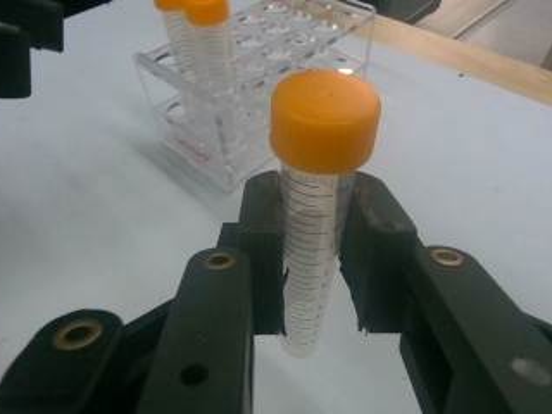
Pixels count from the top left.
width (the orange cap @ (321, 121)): 1.9 cm
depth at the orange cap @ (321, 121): 6.0 cm
